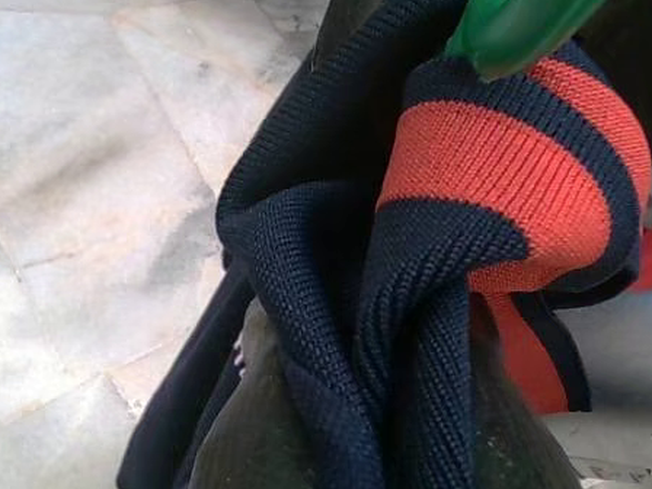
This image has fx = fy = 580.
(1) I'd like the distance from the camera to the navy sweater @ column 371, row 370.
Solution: 58 millimeters
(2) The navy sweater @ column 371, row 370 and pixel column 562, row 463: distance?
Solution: 22 millimeters
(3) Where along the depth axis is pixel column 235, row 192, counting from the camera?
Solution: 91 millimeters
